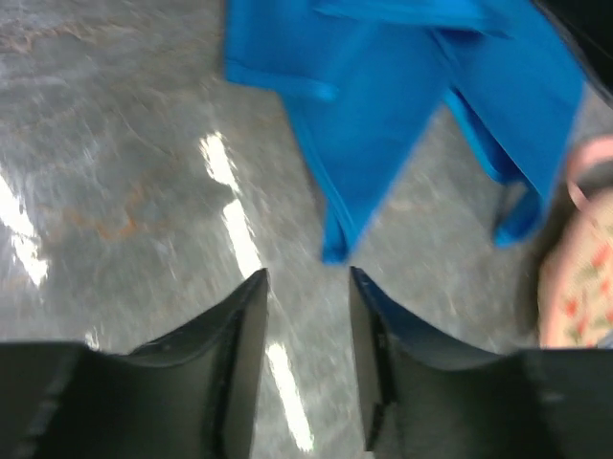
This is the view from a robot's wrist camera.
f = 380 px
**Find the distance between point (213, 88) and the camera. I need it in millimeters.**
179 millimeters

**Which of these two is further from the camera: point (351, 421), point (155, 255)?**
point (351, 421)

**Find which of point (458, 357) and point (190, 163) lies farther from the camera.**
point (190, 163)

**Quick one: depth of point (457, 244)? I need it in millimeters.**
300 millimeters

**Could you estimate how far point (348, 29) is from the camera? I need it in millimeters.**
190 millimeters

